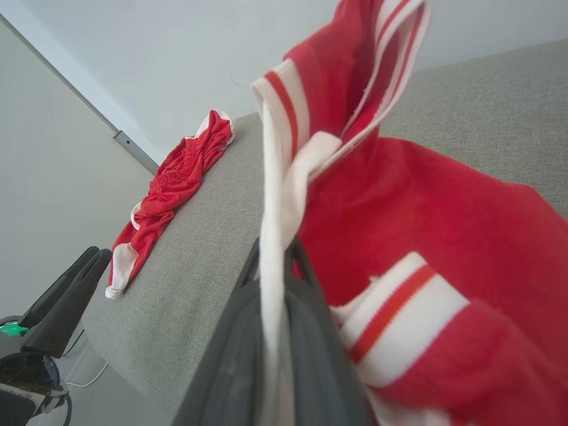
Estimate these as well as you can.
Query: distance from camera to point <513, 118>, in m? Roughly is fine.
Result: 0.23 m
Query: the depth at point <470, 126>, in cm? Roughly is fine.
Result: 25 cm
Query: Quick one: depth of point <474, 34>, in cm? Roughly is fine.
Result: 42 cm
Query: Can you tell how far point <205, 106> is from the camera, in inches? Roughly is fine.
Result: 32 in
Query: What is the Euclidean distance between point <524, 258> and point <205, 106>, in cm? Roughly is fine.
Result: 83 cm
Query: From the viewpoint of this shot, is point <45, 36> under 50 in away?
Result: yes
